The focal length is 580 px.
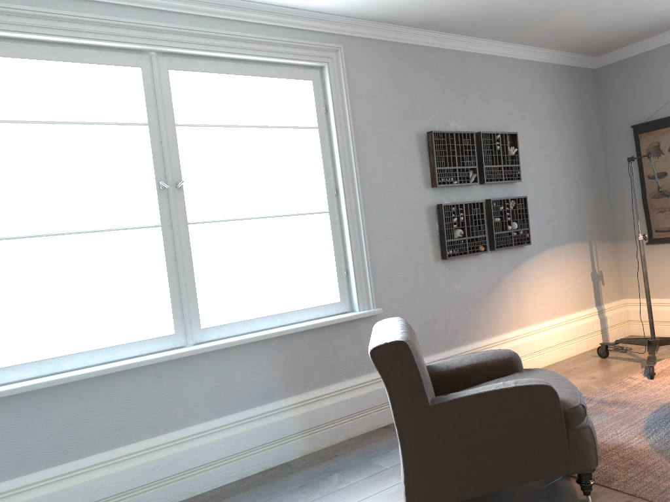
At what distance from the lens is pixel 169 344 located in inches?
124

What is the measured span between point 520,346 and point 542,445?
2.39 metres

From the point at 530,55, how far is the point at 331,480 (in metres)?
3.97

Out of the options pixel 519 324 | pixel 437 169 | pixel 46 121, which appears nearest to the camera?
pixel 46 121

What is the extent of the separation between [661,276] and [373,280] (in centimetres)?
317

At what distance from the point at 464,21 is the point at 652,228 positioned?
2.78 metres

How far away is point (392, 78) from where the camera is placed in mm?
4186

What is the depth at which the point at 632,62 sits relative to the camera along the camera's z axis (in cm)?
545

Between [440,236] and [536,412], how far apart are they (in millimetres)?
2053

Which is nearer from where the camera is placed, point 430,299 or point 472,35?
point 430,299

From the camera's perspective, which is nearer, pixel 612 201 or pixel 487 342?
pixel 487 342

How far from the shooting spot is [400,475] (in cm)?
301

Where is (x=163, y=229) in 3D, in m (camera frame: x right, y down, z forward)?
(-0.94, -0.10, 3.18)

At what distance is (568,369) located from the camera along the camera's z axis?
15.4 feet

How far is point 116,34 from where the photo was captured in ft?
10.0

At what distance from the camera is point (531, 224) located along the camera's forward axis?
16.4 feet

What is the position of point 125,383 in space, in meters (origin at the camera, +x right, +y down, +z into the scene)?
(-1.07, 0.70, 2.97)

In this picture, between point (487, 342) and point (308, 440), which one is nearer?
point (308, 440)

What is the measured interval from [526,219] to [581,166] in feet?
3.64

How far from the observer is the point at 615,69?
559 centimetres

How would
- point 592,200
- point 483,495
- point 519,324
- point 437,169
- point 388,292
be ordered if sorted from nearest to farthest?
1. point 483,495
2. point 388,292
3. point 437,169
4. point 519,324
5. point 592,200

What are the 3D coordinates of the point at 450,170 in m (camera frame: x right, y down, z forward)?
(0.87, -0.58, 4.37)

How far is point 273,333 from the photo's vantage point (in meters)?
3.40
